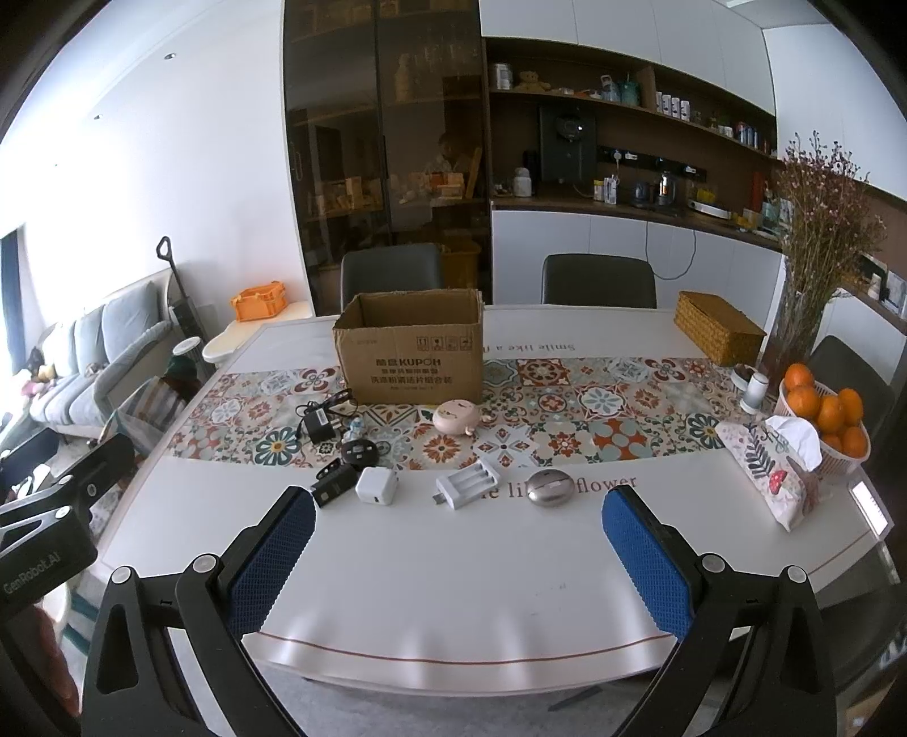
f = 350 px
- Which way, left or right in the image, would the tissue pouch be shoved if the white charger cube at column 376, row 487 were pushed straight into it?
- Right
- Would lifting the tissue pouch straight up in the picture leave it on the left side of the image?
- No
- To describe the white charger cube at column 376, row 487 compared to the cardboard box at column 404, row 346 in real life, which word is inaccurate, bigger or smaller?
- Bigger
